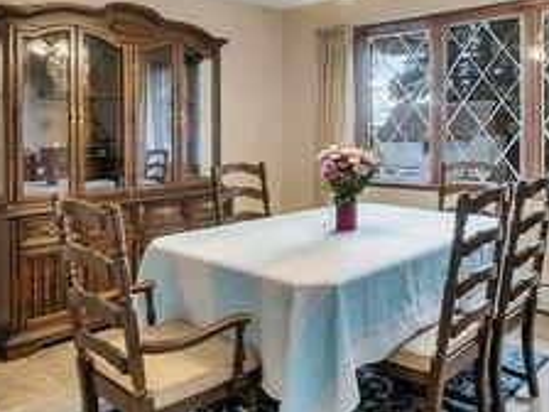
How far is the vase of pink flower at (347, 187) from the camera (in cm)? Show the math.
Edges: (348, 145), (348, 232)
True size ≈ 39.0 cm
Size in the image = 232 − 145 = 87 px
Focal length ≈ 530 px
Distance = focal length × true size ÷ size in the image = 530 × 39.0 ÷ 87 = 237.6 cm
